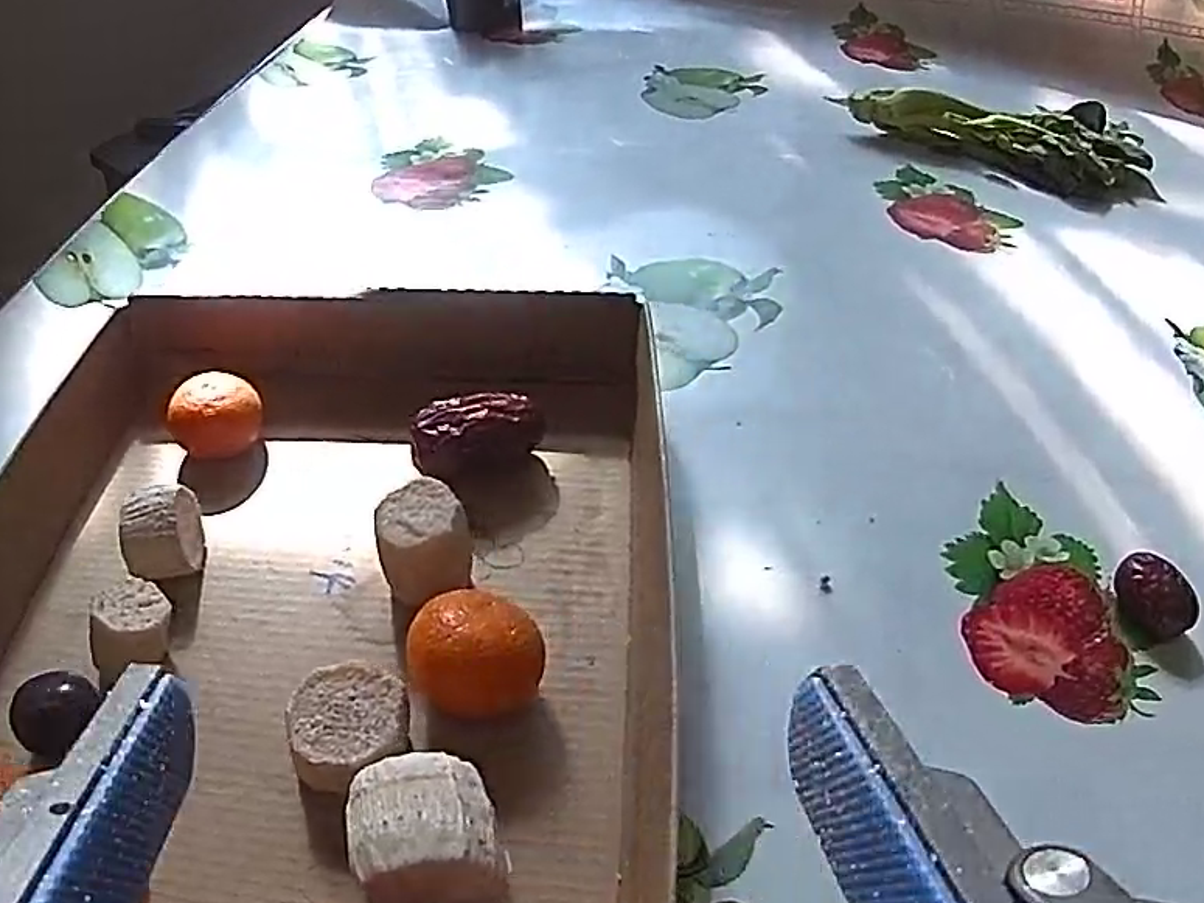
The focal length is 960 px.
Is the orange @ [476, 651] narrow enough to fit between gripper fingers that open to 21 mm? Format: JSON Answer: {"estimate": false}
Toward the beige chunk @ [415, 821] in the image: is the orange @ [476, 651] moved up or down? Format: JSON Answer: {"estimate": "down"}
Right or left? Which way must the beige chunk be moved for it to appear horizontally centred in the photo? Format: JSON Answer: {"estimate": "right"}
